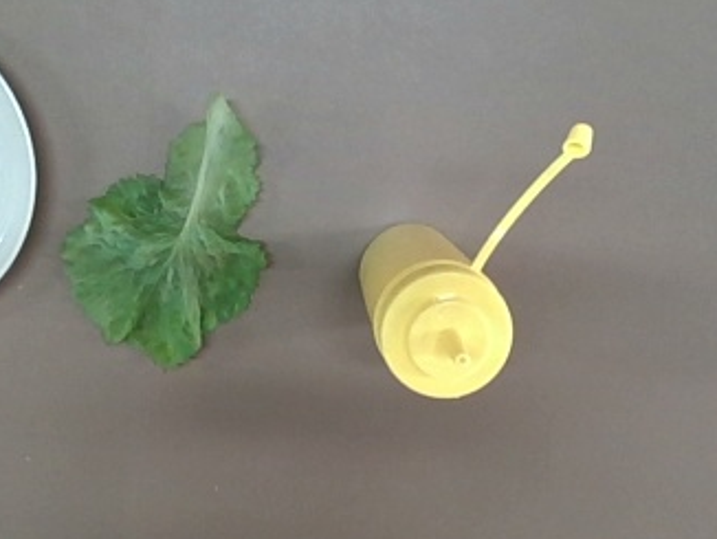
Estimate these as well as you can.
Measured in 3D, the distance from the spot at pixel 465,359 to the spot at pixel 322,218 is 8.2 inches.
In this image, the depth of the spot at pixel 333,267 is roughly 21.9 inches.
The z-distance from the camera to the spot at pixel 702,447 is 23.3 inches.
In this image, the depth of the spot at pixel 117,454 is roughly 22.5 inches.
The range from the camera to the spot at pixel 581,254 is 22.1 inches.
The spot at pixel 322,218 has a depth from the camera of 21.6 inches.
